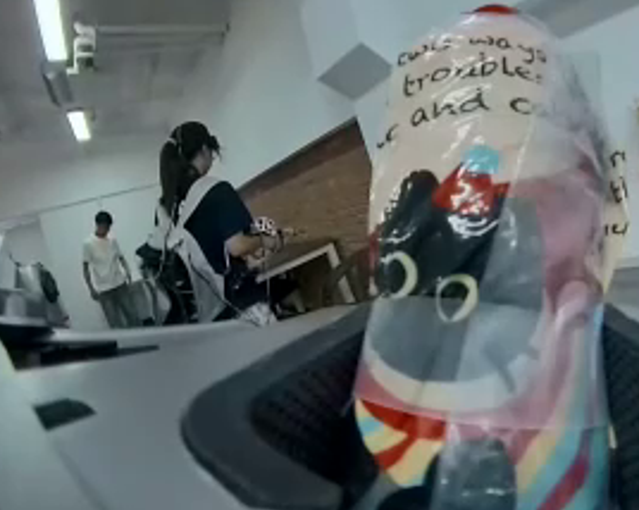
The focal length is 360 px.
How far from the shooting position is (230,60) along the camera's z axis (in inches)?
128.40

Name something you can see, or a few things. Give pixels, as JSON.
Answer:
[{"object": "folded umbrella", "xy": [485, 320]}]

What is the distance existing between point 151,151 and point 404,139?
6662 mm

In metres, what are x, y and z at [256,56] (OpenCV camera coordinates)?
(-0.605, -1.522, 2.737)

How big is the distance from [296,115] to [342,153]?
42.4cm

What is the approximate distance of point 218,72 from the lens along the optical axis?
3631mm

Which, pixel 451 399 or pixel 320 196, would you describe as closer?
pixel 451 399

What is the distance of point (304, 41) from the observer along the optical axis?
2091mm

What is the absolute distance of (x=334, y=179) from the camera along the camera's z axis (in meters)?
2.538

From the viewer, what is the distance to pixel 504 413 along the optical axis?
0.068 metres

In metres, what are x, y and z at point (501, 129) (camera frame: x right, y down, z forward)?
(0.040, -0.027, 0.071)

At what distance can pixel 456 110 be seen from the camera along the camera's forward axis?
0.076 m

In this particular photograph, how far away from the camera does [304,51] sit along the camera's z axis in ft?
6.963

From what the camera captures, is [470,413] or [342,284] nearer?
[470,413]

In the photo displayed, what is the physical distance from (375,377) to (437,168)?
49 mm

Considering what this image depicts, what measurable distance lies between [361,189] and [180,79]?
388.0cm

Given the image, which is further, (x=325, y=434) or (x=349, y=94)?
(x=349, y=94)

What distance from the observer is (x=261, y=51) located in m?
2.643
